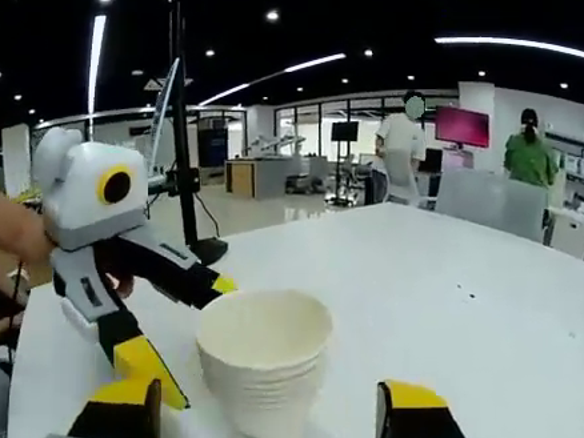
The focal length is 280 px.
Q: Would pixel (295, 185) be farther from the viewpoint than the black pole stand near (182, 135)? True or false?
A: True.
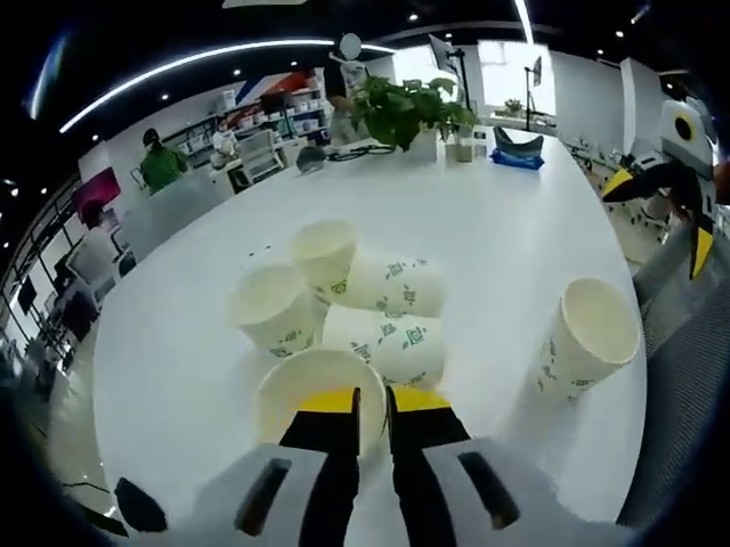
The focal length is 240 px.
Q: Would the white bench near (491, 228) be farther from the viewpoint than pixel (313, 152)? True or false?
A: False.
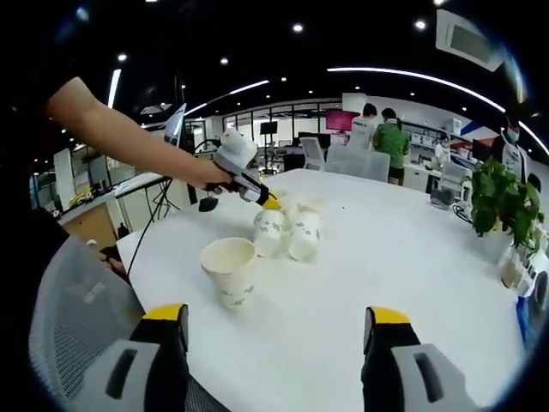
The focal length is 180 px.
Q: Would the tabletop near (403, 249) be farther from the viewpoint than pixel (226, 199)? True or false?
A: False.
